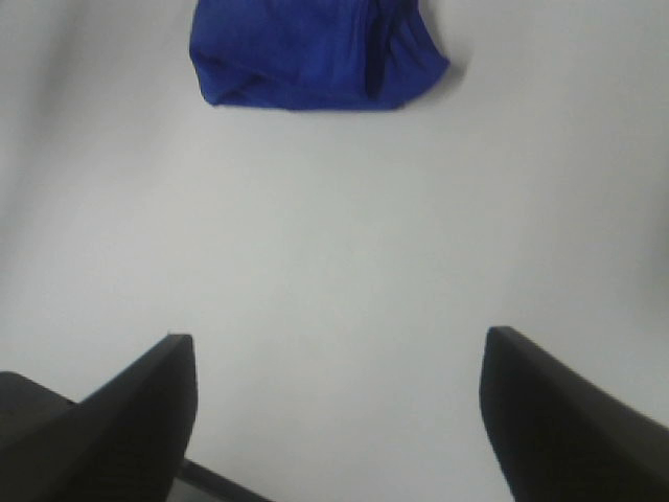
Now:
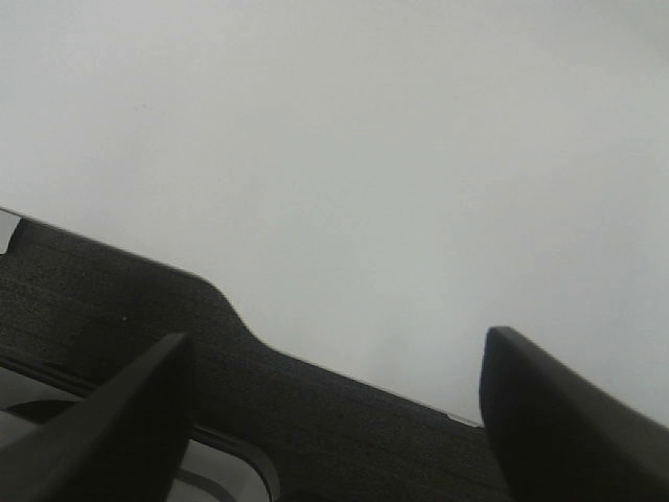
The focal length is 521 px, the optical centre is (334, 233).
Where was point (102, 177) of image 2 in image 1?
[259, 447]
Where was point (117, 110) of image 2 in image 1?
[264, 390]
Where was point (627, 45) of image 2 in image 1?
out of view
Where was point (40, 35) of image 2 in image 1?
[200, 321]
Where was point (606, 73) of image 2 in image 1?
out of view
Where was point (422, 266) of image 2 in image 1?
out of view
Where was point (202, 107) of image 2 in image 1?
[328, 391]
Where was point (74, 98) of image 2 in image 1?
[232, 379]
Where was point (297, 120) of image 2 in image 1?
[407, 409]
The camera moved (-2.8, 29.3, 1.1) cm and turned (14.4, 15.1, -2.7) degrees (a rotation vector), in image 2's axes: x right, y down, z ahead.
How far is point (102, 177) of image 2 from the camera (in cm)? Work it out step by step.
Match in image 1: (259, 447)
Lens distortion: small
Without the rotation = (259, 447) rotated by (-14.4, -15.1, 2.7) degrees = (67, 643)
Disparity in y = 643 - 177 = 466 px
Pixels from centre = 643 - 233 = 410 px
Depth = (focal length × move down - pixels from centre × move ahead) / disparity = (521 × 29.3 - 410 × 1.1) / 466 = (15265.3 - 451) / 466 = 14814.3 / 466 = 31.8 cm
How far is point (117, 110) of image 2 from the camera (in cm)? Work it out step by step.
Match in image 1: (264, 390)
Lens distortion: small
Without the rotation = (264, 390) rotated by (-14.4, -15.1, 2.7) degrees = (83, 562)
Disparity in y = 562 - 110 = 452 px
Pixels from centre = 562 - 233 = 329 px
Depth = (focal length × move down - pixels from centre × move ahead) / disparity = (521 × 29.3 - 329 × 1.1) / 452 = (15265.3 - 361.9) / 452 = 14903.4 / 452 = 33.0 cm
